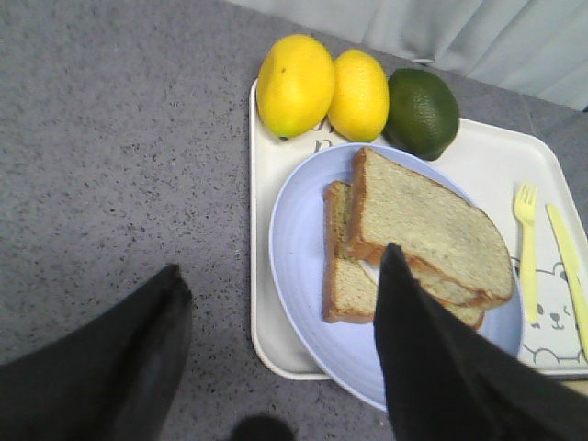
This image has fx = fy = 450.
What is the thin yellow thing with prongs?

It is a fork.

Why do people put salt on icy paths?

Salt lowers the freezing point of water, which helps the ice melt.

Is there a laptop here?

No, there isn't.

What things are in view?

There is a white tray holding a plate of bread, two yellow fruits, a dark green fruit, and a yellow fork and knife, with dark gripper fingers in front.

Tell me if the bread @ [431, 220] is beyond 20 cm from the camera.

Yes.

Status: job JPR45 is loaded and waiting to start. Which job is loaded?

The loaded job is JPR45.

